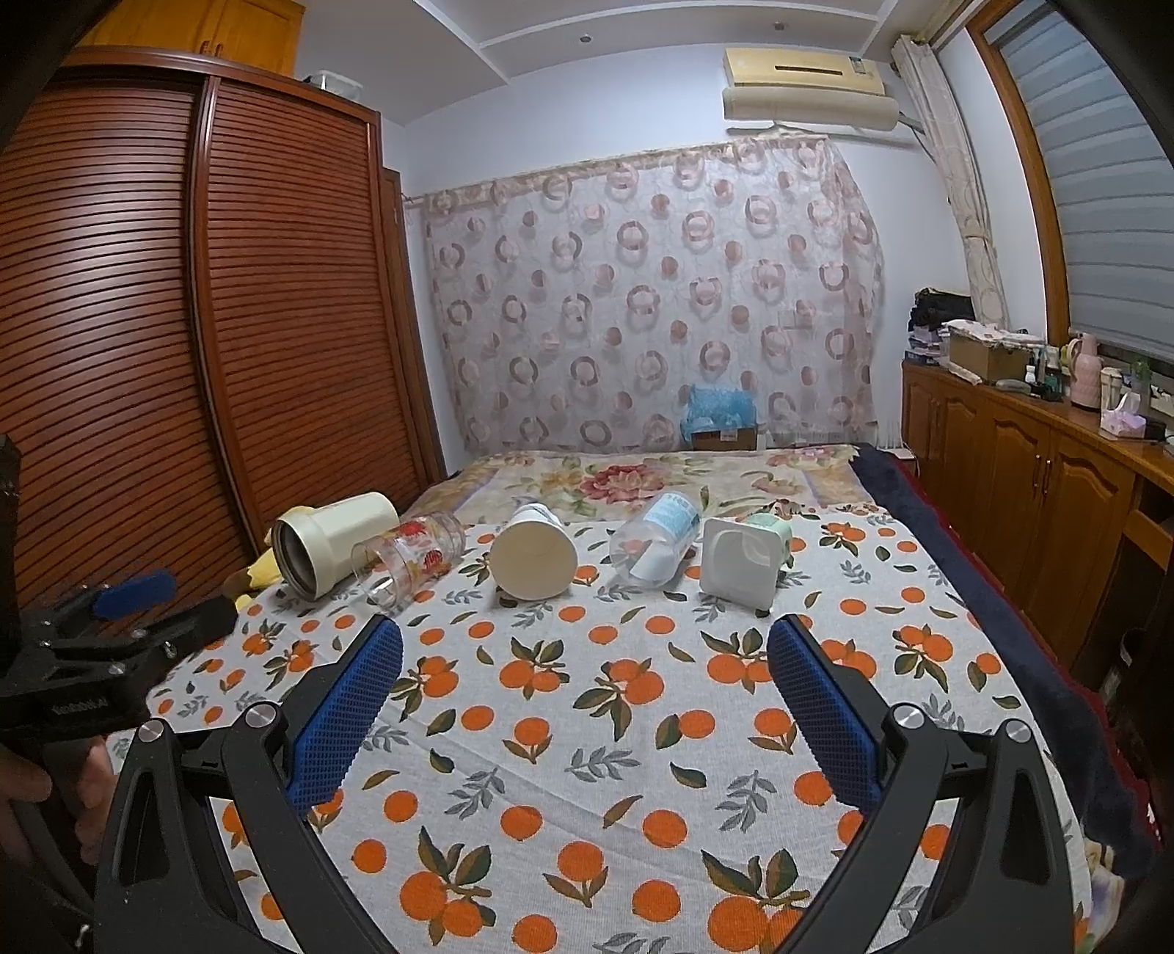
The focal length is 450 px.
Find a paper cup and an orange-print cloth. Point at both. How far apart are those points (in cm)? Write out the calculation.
Paper cup: pixel (532, 555), depth ≈ 36.0 cm
Orange-print cloth: pixel (588, 766), depth ≈ 21.0 cm
Gap in the image plane ≈ 10.6 cm
Depth gap = 36.0 - 21.0 = 15.0 cm
Distance = √(gap in the image plane² + depth gap²) = √(10.6² + 15.0²) = 18.4 cm
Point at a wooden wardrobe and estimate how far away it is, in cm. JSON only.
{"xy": [210, 336], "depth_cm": 67.3}
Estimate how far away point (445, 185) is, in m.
2.00
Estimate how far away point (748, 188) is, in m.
1.68
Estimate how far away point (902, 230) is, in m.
1.53
